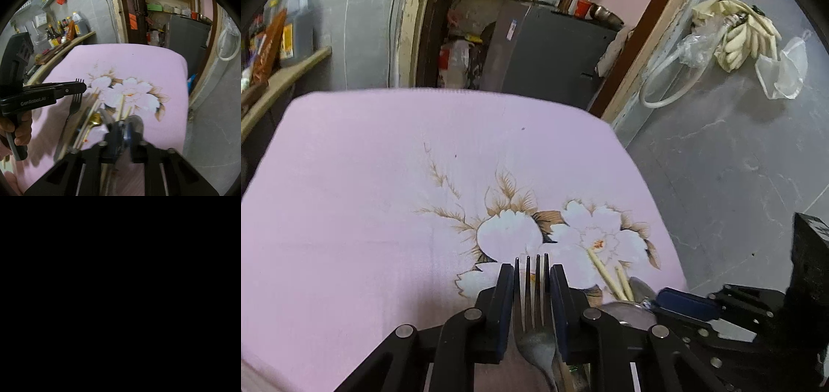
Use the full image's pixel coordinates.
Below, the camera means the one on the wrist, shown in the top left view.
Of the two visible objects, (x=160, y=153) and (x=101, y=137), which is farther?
(x=101, y=137)

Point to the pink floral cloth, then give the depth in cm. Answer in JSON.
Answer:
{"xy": [135, 66], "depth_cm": 22.0}

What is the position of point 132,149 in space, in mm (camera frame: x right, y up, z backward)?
(10, -42, -75)

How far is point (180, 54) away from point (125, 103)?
0.988 m

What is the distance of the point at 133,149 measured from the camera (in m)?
0.075

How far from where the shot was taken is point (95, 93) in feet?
0.638

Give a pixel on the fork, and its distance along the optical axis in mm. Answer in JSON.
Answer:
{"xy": [75, 104], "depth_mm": 170}

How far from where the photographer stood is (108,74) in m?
0.222

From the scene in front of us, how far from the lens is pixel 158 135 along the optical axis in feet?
0.414

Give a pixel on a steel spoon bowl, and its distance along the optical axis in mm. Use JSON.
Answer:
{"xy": [136, 120], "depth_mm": 143}

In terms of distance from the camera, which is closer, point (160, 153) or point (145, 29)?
point (160, 153)

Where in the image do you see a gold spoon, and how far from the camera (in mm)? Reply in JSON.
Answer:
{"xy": [94, 120], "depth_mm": 153}

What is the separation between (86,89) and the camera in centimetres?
20.7

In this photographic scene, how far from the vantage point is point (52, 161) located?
116 millimetres

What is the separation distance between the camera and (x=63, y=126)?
159 millimetres

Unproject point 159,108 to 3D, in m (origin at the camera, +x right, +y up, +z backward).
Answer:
(0.066, -0.012, -0.150)

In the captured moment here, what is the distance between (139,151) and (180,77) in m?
0.186

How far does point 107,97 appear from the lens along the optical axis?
18.3cm

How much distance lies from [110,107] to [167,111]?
0.101m

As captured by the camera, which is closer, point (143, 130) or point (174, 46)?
point (143, 130)

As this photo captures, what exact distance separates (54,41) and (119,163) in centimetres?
97.7
